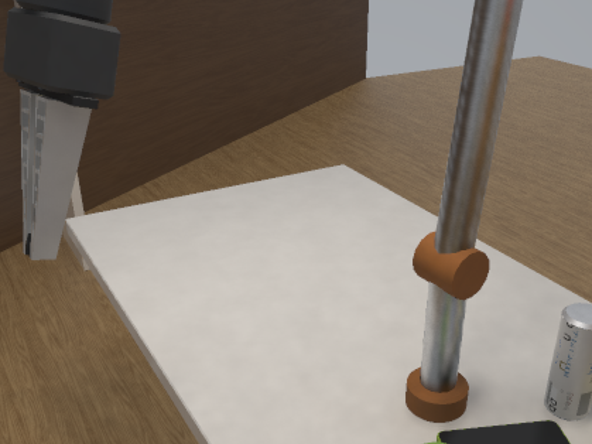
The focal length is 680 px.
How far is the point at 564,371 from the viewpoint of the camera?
74.3 cm

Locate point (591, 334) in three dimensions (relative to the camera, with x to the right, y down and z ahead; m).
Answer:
(0.319, 0.121, 0.711)

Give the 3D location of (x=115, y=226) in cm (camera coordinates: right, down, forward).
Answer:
(-32.9, 1.0, 126.6)

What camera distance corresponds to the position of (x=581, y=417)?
2.497 feet

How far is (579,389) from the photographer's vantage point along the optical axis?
742 millimetres

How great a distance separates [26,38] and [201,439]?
50.0cm

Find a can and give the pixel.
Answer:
[577, 361]

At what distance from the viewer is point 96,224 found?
1.278 meters

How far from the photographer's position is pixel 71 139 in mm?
440

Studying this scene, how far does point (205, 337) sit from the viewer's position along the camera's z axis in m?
0.937

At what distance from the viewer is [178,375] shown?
2.822 feet

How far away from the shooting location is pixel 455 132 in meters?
0.661
